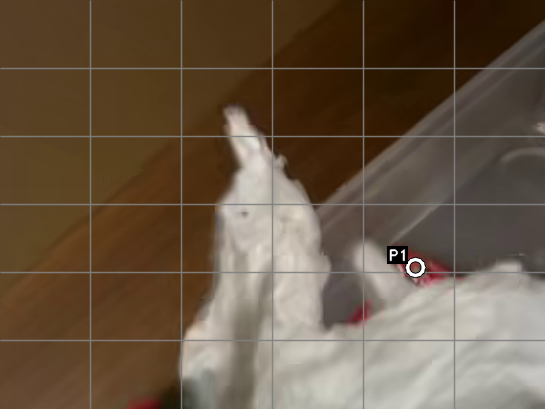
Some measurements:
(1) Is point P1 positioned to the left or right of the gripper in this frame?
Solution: The answer is right.
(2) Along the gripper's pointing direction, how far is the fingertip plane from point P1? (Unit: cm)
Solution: Roughly 21.8 cm.
